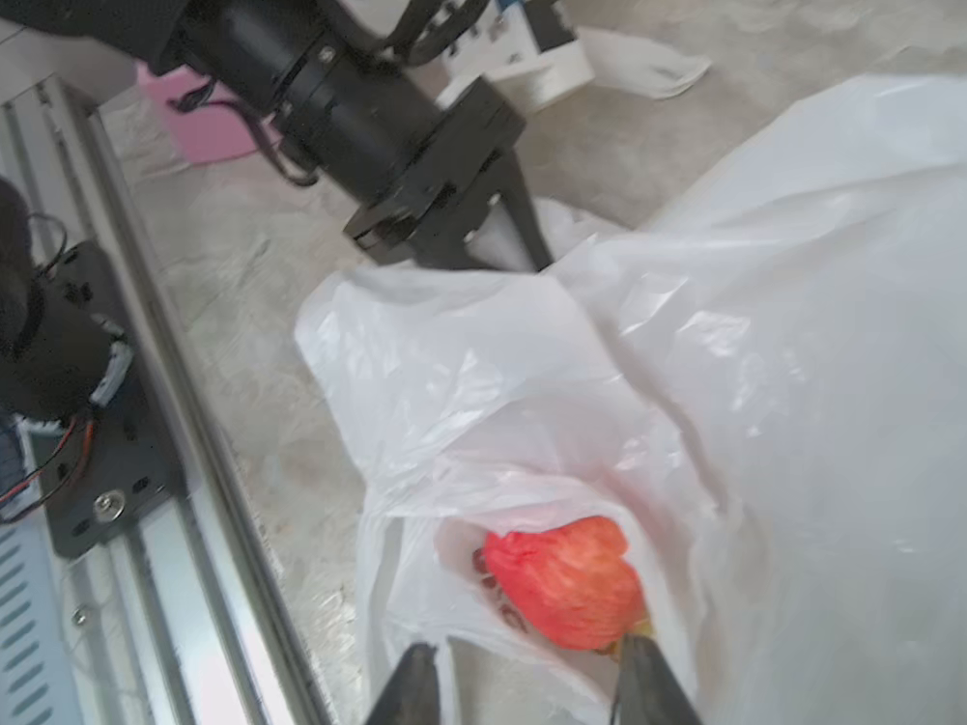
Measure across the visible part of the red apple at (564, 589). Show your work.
True size ≈ 4.4 cm
Opposite edges: (554, 529), (576, 650)
Size in the image = sqrt((576 - 554)^2 + (650 - 529)^2) = 123 px
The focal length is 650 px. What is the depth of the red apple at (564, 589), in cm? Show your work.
Distance from the camera = focal length * true size / size in the image = 650 * 4.4 / 123 = 23.3 cm
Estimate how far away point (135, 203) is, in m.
0.46
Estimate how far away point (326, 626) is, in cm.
30.2
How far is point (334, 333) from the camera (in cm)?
23.3
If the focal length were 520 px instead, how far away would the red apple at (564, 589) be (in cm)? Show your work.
Distance from the camera = focal length * true size / size in the image = 520 * 4.4 / 123 = 18.6 cm
